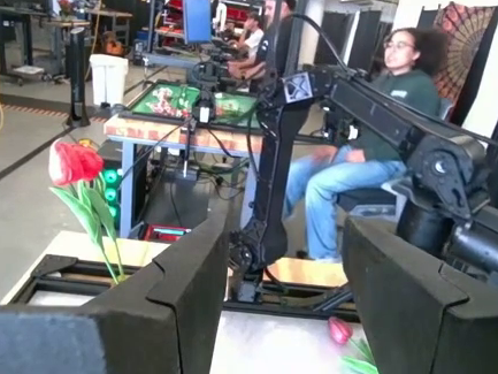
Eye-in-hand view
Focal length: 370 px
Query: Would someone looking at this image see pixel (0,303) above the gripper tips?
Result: no
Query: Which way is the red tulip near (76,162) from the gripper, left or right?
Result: left
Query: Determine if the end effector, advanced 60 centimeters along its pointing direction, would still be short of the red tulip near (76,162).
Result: no
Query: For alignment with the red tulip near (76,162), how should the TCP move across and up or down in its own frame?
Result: 21.3 centimeters to the left / 7.9 centimeters down
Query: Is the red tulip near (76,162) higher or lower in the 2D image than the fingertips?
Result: higher
